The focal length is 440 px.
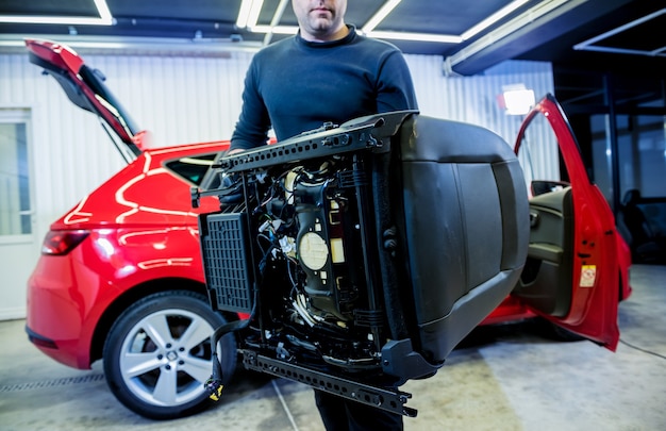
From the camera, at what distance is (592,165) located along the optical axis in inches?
282

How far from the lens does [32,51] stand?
2.09m

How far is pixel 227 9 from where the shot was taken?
4.13 m

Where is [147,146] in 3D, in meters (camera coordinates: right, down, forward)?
(-1.08, -0.40, 2.57)

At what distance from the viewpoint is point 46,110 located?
14.4ft

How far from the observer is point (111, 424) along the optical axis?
196 centimetres

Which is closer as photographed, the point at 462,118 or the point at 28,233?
the point at 28,233

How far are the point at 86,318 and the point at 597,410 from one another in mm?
2188

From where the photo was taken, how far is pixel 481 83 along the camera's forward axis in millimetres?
5766

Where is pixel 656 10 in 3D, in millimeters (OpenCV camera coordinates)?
(3205, -2031, 4383)

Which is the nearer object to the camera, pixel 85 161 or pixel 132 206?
pixel 132 206

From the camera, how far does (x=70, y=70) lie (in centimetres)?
212

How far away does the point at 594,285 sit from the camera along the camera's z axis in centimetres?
201

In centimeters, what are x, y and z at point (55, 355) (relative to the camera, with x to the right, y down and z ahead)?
(-123, 62, 197)

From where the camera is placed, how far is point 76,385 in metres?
2.45

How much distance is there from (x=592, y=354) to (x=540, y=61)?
4.70 m

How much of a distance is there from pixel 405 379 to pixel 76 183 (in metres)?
4.61

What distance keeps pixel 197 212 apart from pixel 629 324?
2.96 m

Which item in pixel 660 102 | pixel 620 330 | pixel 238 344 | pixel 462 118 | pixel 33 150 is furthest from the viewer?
pixel 660 102

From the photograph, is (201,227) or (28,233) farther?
(28,233)

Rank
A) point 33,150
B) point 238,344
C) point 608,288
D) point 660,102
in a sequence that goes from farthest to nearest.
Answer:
1. point 660,102
2. point 33,150
3. point 608,288
4. point 238,344

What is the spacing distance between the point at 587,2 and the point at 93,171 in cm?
482

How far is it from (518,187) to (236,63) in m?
4.41
